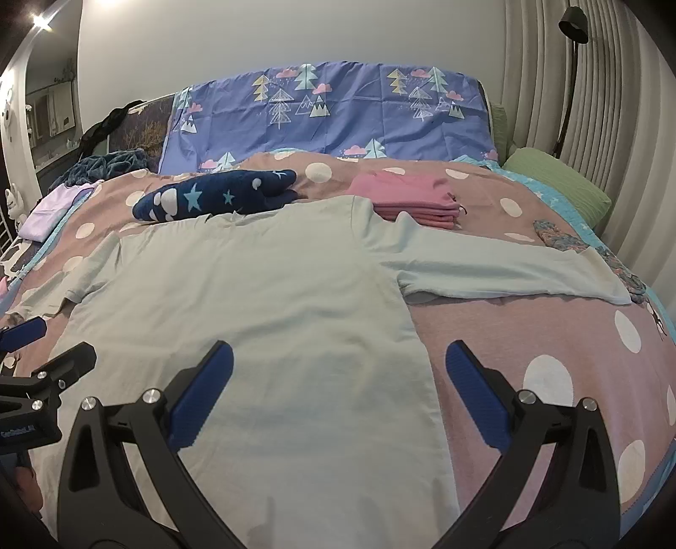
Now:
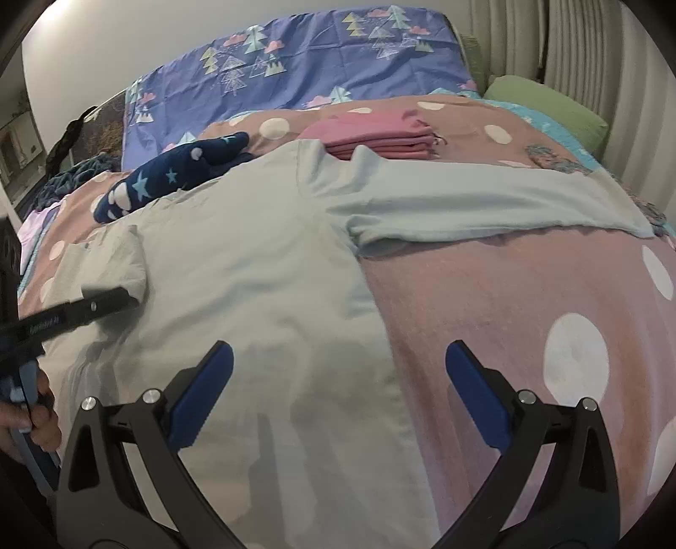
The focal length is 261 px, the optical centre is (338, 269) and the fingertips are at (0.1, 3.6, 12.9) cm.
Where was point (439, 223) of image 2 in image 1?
[459, 285]
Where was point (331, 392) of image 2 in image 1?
[386, 388]
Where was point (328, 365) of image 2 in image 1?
[385, 370]
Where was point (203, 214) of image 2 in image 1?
[266, 243]
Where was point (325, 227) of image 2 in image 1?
[381, 277]
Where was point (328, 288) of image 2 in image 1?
[384, 321]
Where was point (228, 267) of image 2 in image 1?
[295, 294]
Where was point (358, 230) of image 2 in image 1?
[405, 283]
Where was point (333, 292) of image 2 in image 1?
[387, 324]
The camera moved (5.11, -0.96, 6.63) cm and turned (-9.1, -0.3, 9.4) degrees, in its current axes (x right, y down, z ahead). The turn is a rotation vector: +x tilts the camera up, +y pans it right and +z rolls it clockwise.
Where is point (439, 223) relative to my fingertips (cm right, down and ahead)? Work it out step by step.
Match in image 1: (459, 285)
Lens distortion: too large to triangulate
Depth ≈ 19.1 cm
Right of the camera ≈ 7.9 cm
Down from the camera ≈ -3.6 cm
Offset = (right, down, depth) - fingertips = (7.9, -3.6, 19.1) - (0.1, 3.6, 12.9) = (7.8, -7.2, 6.2) cm
Would closing now pinch that exact spot? no
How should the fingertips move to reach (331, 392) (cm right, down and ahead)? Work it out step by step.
Match in image 1: (386, 388)
Lens distortion: too large to triangulate
Depth ≈ 12.2 cm
Right of the camera ≈ -0.3 cm
Down from the camera ≈ 6.3 cm
Offset = (right, down, depth) - fingertips = (-0.3, 6.3, 12.2) - (0.1, 3.6, 12.9) = (-0.4, 2.7, -0.7) cm
Would closing now pinch that exact spot? no
